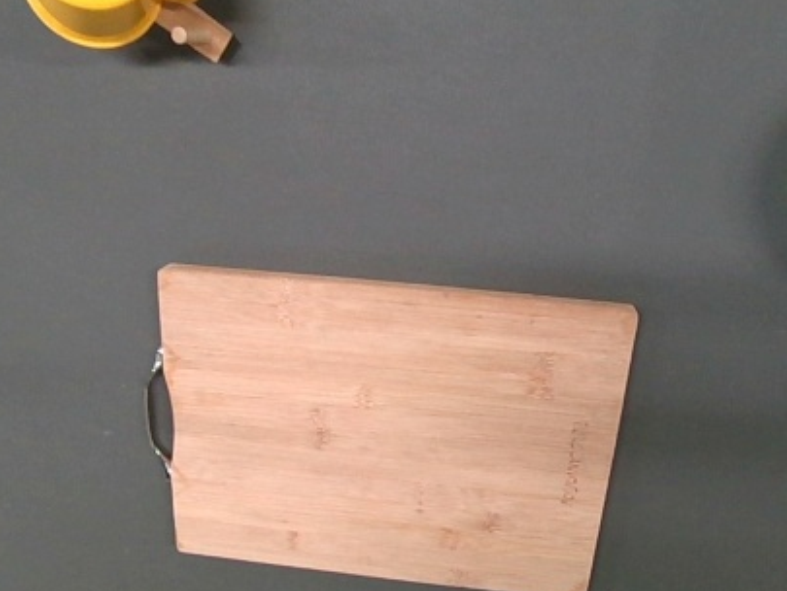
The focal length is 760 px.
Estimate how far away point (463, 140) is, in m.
0.483
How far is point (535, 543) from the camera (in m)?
0.573
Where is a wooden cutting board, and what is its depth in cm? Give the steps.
Pixel: (379, 430)
Edge pixels: (174, 411), (613, 453)
Apparent size = sqrt((613 - 174)**2 + (453 - 411)**2) = 441 px
True size ~ 32.5 cm
Depth = focal length * true size / apparent size = 760 * 32.5 / 441 = 56.0 cm
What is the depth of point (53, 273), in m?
0.548
